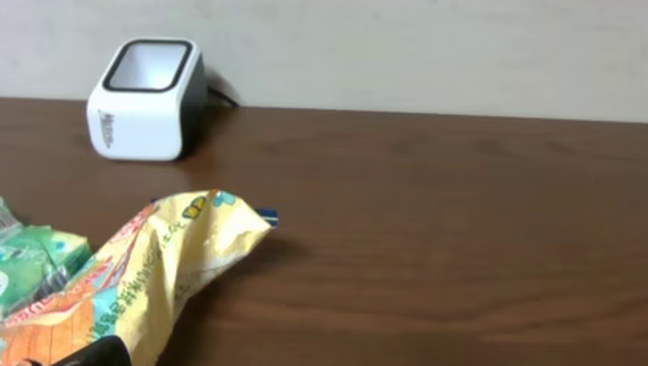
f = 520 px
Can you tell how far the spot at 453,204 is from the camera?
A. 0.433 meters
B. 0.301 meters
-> A. 0.433 meters
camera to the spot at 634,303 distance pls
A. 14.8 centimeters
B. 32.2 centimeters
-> B. 32.2 centimeters
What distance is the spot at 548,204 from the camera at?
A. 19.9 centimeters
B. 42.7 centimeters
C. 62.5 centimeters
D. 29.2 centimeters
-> B. 42.7 centimeters
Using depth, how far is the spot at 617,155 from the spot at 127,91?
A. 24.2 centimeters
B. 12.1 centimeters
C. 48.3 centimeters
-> C. 48.3 centimeters
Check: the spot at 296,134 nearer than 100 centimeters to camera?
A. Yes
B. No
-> A. Yes
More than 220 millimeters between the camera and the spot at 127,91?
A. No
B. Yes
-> B. Yes
